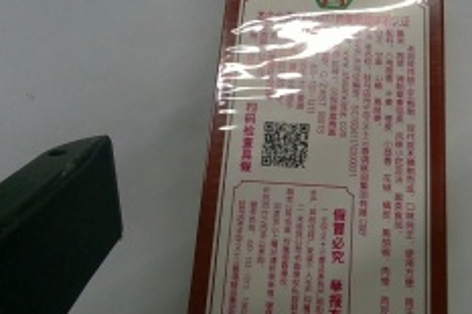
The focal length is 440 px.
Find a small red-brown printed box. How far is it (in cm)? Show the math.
Location: (327, 177)
Opposite edges: (207, 161), (444, 161)
Span in the image = 444 - 207 = 237 px
Physical span ≈ 5.8 cm
Depth = focal length × physical span / span in the image = 440 × 5.8 / 237 = 10.8 cm
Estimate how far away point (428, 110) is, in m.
0.110
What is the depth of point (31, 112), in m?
0.143
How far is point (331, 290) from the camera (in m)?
0.100
